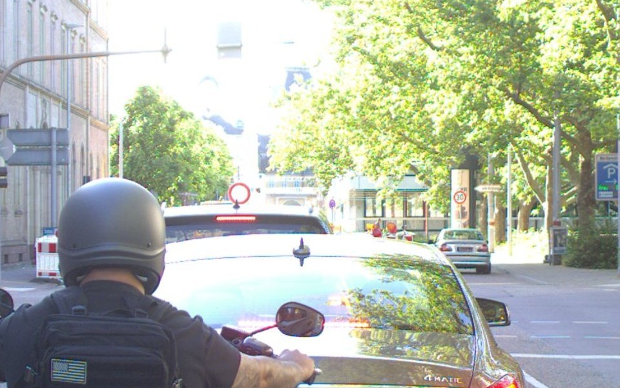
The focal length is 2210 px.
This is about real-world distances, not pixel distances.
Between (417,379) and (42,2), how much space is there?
63644 millimetres

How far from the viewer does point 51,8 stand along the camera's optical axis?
73.4 metres

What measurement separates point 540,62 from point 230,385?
65491 mm

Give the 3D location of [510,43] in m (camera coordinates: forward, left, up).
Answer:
(70.30, -6.35, 4.75)

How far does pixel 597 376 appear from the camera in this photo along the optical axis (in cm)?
2198

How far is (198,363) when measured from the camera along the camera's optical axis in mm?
5086

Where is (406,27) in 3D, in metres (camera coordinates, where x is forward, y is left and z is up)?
(76.94, -3.36, 5.72)

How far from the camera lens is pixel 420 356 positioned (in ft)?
26.6

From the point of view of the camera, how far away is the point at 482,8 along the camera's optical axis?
70.7 meters

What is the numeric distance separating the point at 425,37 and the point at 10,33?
2073 cm

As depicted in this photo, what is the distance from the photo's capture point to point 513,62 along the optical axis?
70.4 metres

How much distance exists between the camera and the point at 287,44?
170 ft

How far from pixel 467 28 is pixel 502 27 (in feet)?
3.64

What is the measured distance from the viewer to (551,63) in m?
69.9

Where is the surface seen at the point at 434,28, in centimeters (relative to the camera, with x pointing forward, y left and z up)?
(7635, -428, 567)

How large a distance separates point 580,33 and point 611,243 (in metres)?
14.4

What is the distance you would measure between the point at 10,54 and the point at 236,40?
13.6 metres

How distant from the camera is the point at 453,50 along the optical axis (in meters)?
72.3
